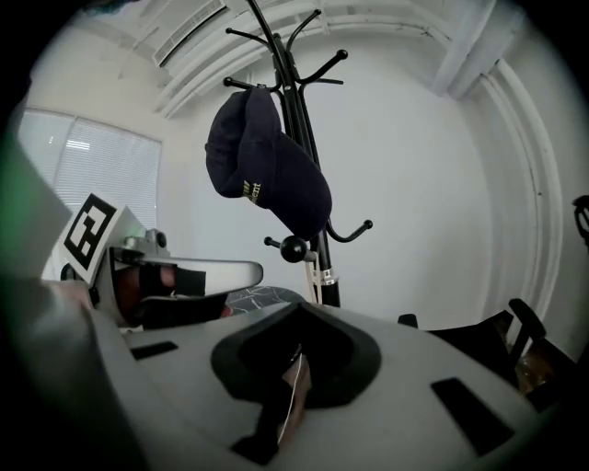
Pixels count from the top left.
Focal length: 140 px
Q: Along the viewing direction, how far away is the point at (273, 223)?
A: roughly 37 inches
Q: Check whether the point at (299, 195) lies at a greater depth than the point at (196, 212). Return a boolean.
A: false
Q: Identify the one closer to the camera: the point at (230, 179) or the point at (254, 230).
A: the point at (230, 179)
Q: In this photo, does the point at (323, 132) lie less than 20 inches from the point the shot was taken from? Return a boolean.
A: false
Q: Could you estimate how far the point at (268, 179) is from the camera?
A: roughly 6 inches
Q: The point at (268, 179) to the point at (230, 179), how far?
A: roughly 2 inches
